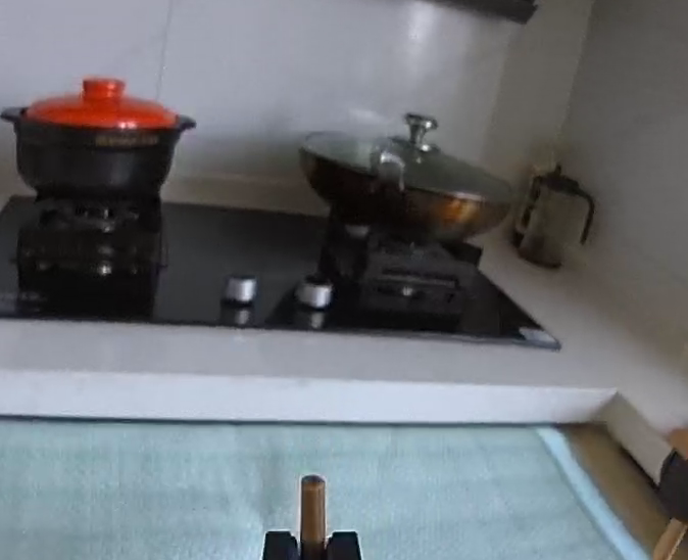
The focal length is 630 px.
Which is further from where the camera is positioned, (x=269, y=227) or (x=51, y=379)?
(x=269, y=227)

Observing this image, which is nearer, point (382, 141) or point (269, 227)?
point (382, 141)

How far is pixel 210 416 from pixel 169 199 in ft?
1.863

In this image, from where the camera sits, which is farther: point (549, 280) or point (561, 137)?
point (561, 137)

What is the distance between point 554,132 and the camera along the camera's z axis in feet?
4.015

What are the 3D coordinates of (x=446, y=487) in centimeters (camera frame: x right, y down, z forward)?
(9.9, 19.4, 57.1)

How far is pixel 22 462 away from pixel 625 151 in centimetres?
104.1

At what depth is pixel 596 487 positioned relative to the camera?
624 millimetres

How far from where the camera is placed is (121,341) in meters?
0.582

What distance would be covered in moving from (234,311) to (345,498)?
253 mm

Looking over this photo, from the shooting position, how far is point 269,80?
1.039 meters

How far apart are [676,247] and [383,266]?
0.488 metres

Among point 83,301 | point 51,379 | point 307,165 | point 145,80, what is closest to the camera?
point 51,379

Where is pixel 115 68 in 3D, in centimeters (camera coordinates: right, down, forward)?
(-36.3, -35.8, 95.2)

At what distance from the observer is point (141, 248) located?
744 millimetres

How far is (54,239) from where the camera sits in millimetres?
701

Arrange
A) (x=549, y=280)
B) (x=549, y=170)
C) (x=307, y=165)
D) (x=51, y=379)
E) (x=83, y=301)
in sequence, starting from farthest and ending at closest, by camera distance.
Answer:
1. (x=549, y=170)
2. (x=549, y=280)
3. (x=307, y=165)
4. (x=83, y=301)
5. (x=51, y=379)

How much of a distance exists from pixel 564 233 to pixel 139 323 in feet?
2.719

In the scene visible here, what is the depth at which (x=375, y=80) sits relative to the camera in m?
1.093

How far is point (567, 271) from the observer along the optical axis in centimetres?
116.5

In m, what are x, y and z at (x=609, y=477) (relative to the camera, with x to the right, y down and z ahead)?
(0.307, 0.213, 0.649)

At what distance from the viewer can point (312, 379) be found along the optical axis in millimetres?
597

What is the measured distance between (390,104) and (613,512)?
792 millimetres
